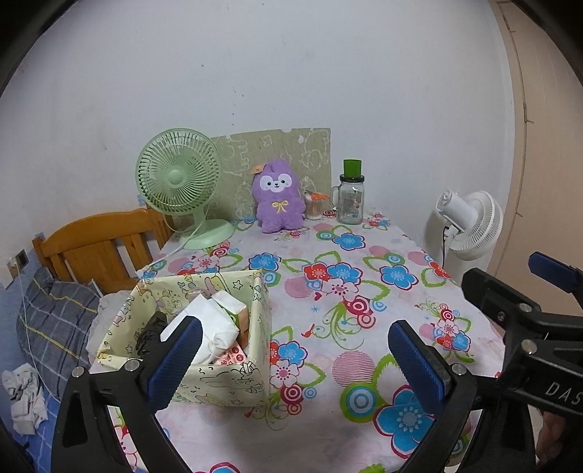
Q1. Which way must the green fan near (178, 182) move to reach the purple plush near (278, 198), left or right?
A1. right

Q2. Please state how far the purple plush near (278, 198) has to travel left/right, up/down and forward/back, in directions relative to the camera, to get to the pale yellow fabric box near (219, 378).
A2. left: 2.7 centimetres, then down: 26.8 centimetres, then back: 43.2 centimetres

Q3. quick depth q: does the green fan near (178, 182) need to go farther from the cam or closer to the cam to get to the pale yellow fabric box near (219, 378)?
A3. closer

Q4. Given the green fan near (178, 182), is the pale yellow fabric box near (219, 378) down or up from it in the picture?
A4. down

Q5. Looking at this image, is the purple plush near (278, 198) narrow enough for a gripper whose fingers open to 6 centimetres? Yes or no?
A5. no

